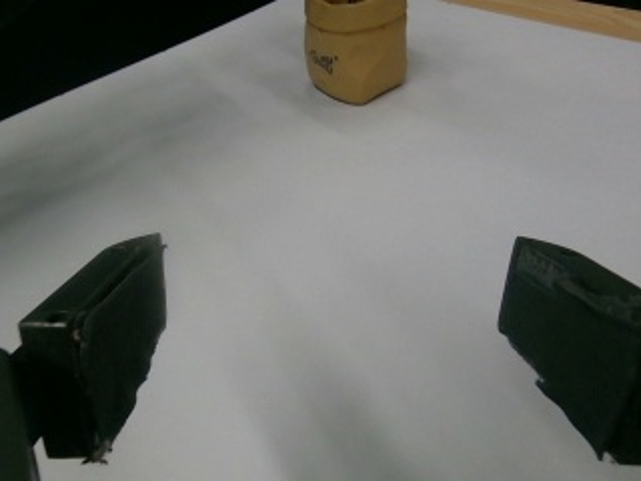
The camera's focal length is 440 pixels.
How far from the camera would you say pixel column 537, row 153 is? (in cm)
27.6

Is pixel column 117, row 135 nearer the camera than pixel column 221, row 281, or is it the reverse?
pixel column 221, row 281

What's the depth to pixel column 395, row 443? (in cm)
17.3

